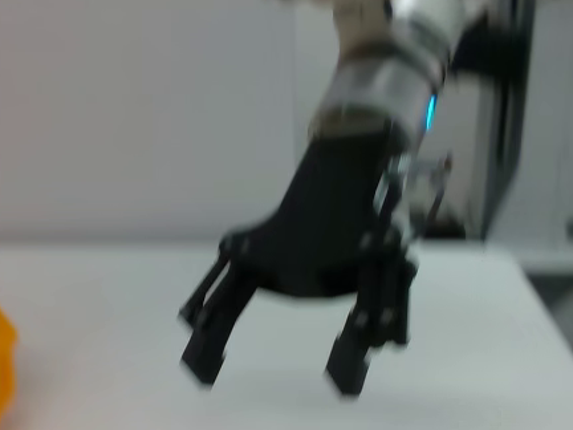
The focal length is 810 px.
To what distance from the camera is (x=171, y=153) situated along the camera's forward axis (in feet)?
2.535

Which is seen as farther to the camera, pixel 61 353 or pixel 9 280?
pixel 9 280

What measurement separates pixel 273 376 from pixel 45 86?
15.52 inches

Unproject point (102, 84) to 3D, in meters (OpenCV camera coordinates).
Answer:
(-0.171, -0.122, 0.751)

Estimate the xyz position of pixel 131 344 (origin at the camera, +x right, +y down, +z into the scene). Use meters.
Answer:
(-0.107, 0.090, 0.552)

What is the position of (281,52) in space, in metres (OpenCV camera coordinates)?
(-0.005, -0.149, 0.747)

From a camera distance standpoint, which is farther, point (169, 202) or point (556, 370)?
point (169, 202)

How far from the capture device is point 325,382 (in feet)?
1.643

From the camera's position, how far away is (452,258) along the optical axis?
685 mm

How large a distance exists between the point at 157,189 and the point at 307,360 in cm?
31.7

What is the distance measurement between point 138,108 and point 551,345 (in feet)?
1.391

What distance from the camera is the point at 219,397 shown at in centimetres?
48.8

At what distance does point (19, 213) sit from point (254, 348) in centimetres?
36.1

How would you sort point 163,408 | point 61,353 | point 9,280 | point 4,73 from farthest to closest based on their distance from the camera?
point 4,73 > point 9,280 > point 61,353 > point 163,408

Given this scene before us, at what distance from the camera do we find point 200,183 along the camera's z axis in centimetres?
78.3

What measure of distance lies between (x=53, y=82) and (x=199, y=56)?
13.9 centimetres

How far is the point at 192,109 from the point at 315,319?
271 mm

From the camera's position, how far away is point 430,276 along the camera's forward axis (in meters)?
0.650

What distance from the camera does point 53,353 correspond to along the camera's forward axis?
0.544m

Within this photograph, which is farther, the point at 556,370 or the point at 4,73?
the point at 4,73

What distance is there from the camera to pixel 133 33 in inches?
28.99

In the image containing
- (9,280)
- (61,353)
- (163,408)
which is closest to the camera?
(163,408)

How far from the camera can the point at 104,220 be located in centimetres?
79.5
